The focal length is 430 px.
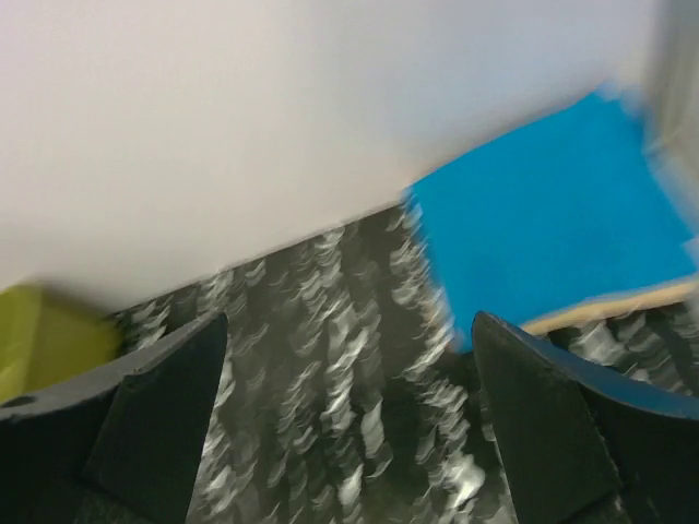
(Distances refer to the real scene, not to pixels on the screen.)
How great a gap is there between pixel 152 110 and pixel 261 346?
32.9cm

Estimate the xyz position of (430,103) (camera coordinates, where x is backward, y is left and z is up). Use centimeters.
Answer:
(-45.4, -8.2, 17.4)

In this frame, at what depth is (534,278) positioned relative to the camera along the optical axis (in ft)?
1.40

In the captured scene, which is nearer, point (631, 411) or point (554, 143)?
point (631, 411)

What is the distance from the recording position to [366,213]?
60.8 cm

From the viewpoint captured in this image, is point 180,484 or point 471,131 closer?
point 180,484

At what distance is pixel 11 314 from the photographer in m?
0.68

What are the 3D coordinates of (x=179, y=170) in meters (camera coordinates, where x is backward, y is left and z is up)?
(-0.489, 0.200, 0.110)

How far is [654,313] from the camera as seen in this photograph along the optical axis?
0.41m

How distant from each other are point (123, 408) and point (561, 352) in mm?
100

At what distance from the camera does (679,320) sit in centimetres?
40.0

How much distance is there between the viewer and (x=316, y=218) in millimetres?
605

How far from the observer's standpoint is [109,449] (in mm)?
78

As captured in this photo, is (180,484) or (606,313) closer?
(180,484)

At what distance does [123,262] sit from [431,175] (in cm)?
46.5

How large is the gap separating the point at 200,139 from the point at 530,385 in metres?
0.44

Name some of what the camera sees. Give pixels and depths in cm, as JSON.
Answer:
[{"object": "blue shirt", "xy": [557, 224], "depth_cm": 43.4}]

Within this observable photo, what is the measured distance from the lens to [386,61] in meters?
0.40
